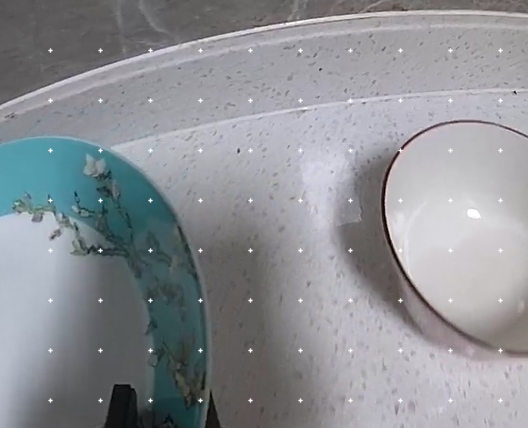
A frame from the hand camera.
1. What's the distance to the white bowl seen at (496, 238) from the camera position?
About 234 mm
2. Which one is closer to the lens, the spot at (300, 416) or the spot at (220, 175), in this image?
The spot at (300, 416)
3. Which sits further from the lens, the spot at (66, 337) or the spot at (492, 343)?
The spot at (492, 343)
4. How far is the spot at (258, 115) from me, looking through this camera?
About 302 mm
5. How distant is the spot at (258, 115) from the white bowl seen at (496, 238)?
About 178 mm
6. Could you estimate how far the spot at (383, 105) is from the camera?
About 297 mm
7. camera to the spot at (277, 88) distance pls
About 286 mm
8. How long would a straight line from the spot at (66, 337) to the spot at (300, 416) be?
About 118 mm
